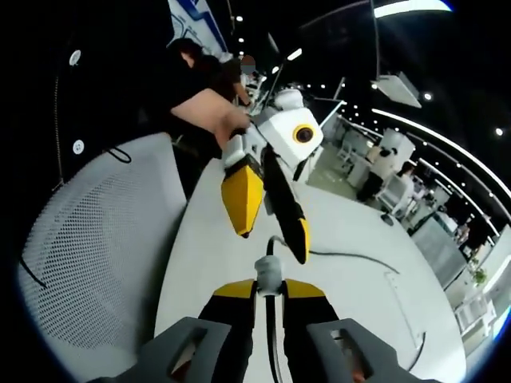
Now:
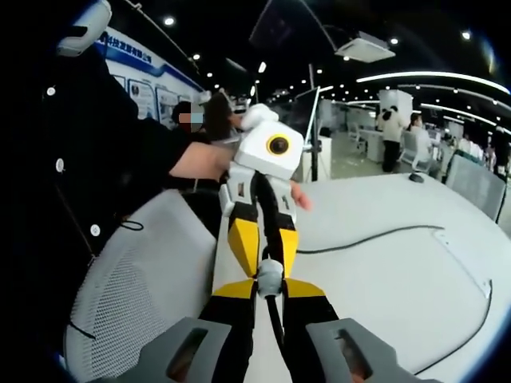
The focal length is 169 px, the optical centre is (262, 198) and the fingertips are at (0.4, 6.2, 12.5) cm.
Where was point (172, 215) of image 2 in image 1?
[156, 160]
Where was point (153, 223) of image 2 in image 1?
[138, 161]
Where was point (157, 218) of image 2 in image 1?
[143, 158]
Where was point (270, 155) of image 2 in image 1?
[291, 139]
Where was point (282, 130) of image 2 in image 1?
[313, 123]
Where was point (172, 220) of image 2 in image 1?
[154, 166]
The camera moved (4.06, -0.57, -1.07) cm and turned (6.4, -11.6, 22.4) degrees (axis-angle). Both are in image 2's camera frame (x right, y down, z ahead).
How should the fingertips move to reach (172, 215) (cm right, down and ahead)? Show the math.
Match in image 1: (156, 160)
Lens distortion: too large to triangulate
Depth ≈ 30.5 cm
Right of the camera ≈ -18.2 cm
Down from the camera ≈ 3.4 cm
From the fingertips = (right, down, depth) − fingertips = (-18.2, 3.4, 30.5) − (0.4, 6.2, 12.5) = (-18.6, -2.8, 18.0) cm
Between the fingers? no
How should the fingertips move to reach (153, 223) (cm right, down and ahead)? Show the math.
Match in image 1: (138, 161)
Lens distortion: too large to triangulate
Depth ≈ 25.7 cm
Right of the camera ≈ -19.6 cm
Down from the camera ≈ 4.5 cm
From the fingertips = (right, down, depth) − fingertips = (-19.6, 4.5, 25.7) − (0.4, 6.2, 12.5) = (-20.0, -1.7, 13.2) cm
Between the fingers? no
